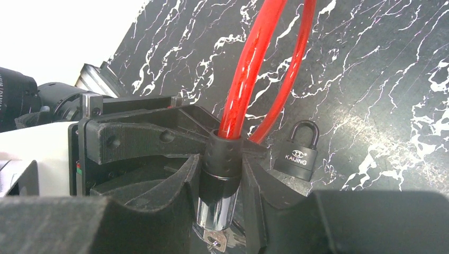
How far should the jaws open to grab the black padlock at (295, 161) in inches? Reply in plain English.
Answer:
The true width of the black padlock at (295, 161) is 1.9 in.
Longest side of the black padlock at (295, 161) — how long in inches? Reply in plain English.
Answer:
Measured along its longest side, the black padlock at (295, 161) is about 3.5 in.
